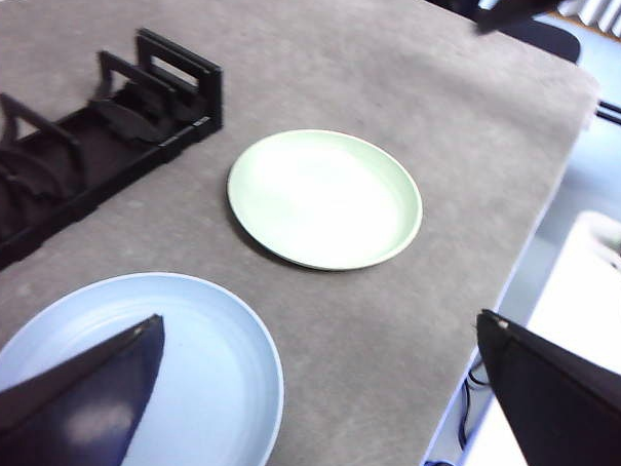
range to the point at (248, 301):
41 centimetres.
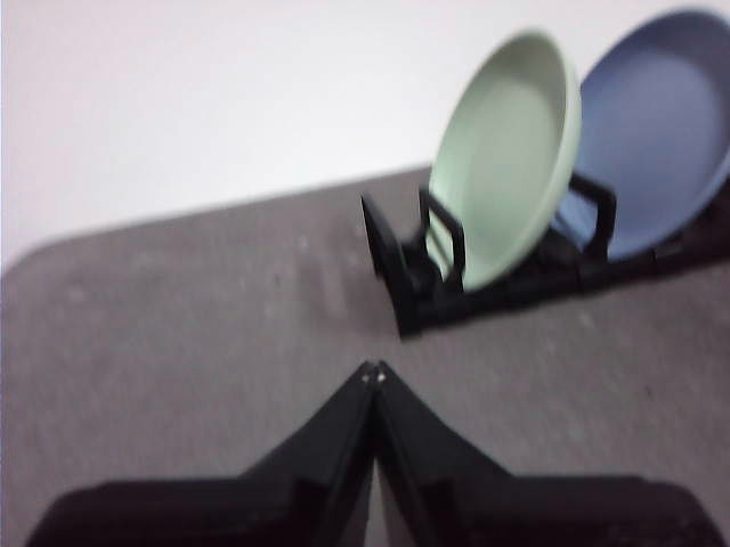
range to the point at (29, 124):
65 centimetres.
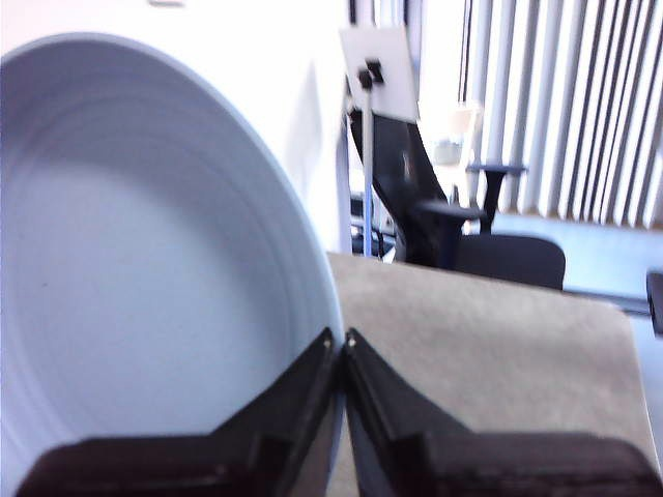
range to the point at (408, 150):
183 centimetres.
